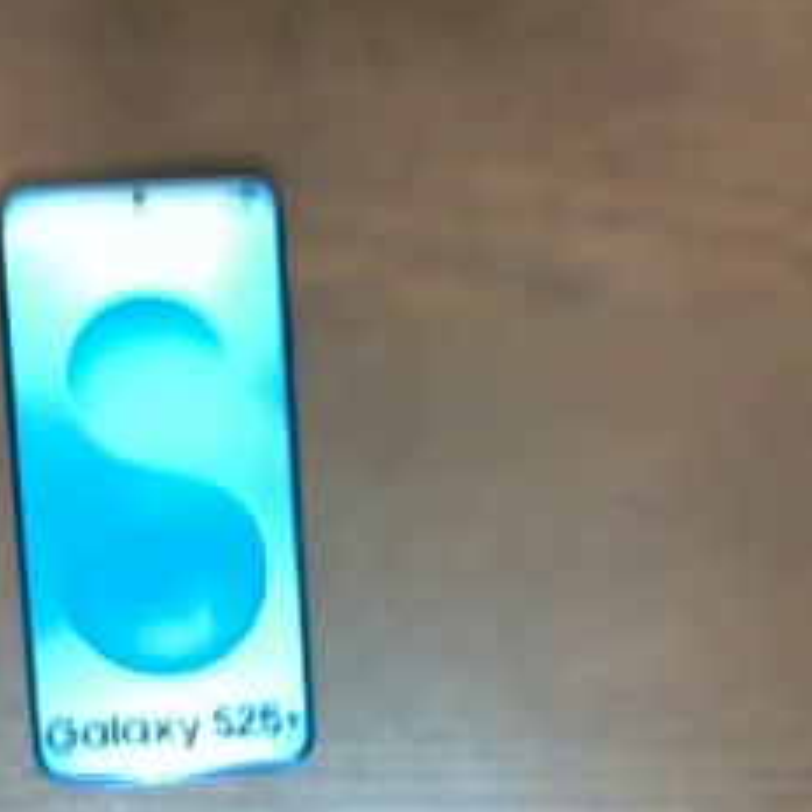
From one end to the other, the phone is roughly 16.1 centimetres.
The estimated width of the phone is 7.5 centimetres.
